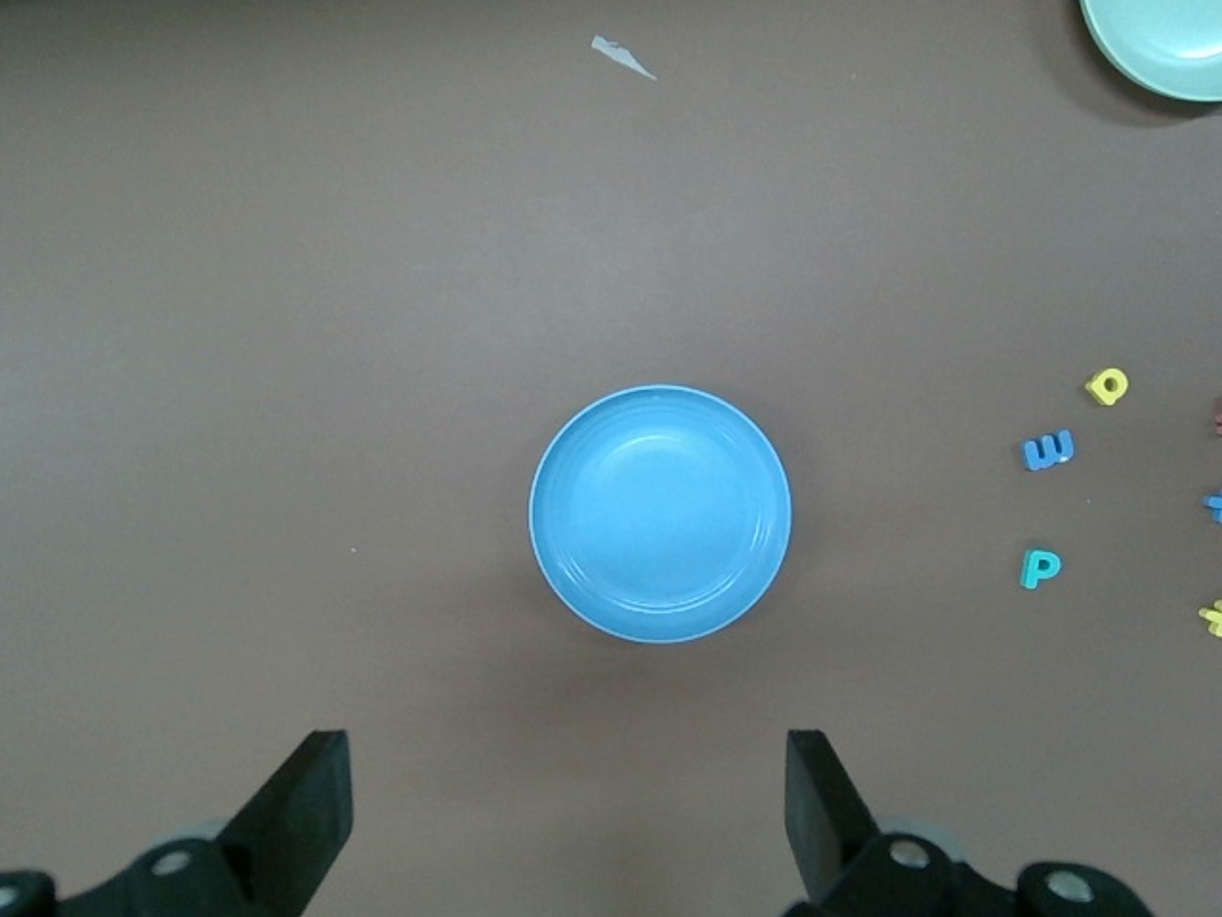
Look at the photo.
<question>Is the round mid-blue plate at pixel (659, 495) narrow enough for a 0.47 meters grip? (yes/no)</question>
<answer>Yes.</answer>
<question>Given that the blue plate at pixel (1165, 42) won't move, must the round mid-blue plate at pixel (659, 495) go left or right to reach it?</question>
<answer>right</answer>
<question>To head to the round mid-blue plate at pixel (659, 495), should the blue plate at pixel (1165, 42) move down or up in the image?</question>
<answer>down</answer>
